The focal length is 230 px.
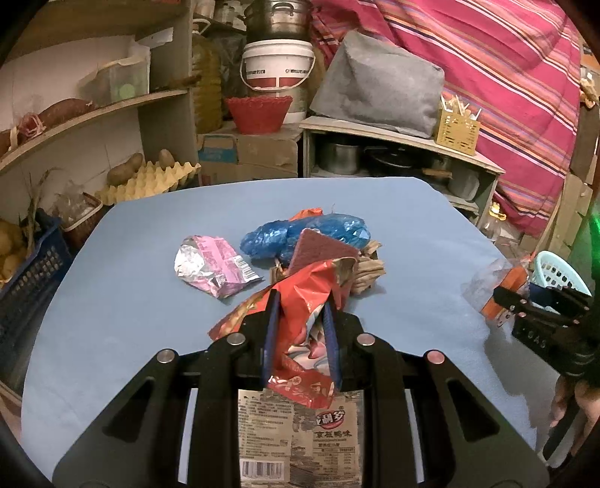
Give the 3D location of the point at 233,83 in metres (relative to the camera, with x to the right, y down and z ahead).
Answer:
(-0.300, -0.701, 0.842)

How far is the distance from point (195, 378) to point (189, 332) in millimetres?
157

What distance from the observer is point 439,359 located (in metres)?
0.058

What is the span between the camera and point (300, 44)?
681mm

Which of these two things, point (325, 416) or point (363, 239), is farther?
point (363, 239)

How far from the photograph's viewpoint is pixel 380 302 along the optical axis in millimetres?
230

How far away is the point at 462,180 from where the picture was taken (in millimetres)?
746

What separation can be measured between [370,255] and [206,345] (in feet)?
0.597

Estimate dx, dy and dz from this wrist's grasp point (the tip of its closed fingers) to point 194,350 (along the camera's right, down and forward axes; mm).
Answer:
(-96, 67, 48)

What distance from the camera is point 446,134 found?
24.73 inches

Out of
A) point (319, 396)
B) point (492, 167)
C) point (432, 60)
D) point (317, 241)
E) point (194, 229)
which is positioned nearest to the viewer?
point (319, 396)

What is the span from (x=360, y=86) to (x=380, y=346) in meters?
0.874

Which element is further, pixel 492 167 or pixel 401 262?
pixel 492 167

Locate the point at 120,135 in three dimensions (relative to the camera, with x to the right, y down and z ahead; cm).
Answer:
(-63.8, -36.9, 57.6)

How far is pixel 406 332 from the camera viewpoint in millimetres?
198

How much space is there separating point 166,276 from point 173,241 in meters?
0.070

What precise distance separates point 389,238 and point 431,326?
0.486 feet

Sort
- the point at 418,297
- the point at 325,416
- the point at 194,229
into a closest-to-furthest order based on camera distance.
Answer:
the point at 325,416
the point at 418,297
the point at 194,229

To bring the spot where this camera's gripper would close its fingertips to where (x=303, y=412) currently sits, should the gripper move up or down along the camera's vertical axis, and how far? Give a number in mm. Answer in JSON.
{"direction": "down", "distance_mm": 88}

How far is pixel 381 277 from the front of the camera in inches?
10.22

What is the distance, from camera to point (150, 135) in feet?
2.199

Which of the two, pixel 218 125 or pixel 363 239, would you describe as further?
pixel 218 125

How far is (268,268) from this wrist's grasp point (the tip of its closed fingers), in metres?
0.142

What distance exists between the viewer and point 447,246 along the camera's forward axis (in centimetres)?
30.5

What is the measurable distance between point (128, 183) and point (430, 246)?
0.825 m

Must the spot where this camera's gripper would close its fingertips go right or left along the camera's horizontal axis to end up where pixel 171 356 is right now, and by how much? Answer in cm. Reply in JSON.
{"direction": "left", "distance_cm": 4.2}

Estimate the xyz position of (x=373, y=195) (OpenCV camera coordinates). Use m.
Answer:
(0.140, -0.084, 0.419)
